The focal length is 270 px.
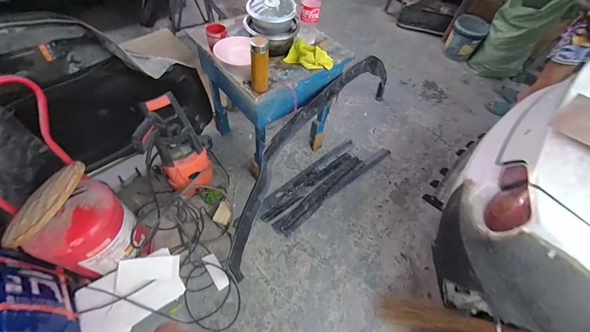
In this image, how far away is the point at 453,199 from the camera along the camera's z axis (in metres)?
1.141

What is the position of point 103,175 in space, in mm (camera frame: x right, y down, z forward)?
(-1114, 56, 1566)

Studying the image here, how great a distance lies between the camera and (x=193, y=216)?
1.522m

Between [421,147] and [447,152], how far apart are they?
18.4 centimetres

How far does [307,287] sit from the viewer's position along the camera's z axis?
1.421 meters

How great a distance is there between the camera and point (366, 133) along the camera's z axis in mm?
2067

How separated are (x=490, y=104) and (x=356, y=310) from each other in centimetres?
201.4

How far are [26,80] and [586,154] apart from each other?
5.721 feet

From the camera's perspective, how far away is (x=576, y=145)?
33.18 inches

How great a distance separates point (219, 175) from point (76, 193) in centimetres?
81.3

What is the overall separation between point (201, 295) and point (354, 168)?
1185mm

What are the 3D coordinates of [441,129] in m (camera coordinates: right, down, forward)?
(1.153, -0.290, 2.116)

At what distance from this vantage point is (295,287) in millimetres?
1415

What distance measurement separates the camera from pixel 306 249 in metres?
1.510

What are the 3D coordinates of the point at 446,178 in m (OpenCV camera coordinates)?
(0.843, 0.068, 1.500)

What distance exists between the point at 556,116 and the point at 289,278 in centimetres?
128.5

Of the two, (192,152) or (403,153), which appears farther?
(403,153)

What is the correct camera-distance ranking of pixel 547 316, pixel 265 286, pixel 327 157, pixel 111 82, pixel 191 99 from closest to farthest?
pixel 547 316, pixel 111 82, pixel 265 286, pixel 191 99, pixel 327 157

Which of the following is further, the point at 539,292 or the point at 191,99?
the point at 191,99

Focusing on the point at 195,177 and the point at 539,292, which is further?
the point at 195,177

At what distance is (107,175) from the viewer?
5.187ft

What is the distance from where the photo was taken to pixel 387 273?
145.8 cm

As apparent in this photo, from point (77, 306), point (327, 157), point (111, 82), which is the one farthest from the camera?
point (327, 157)
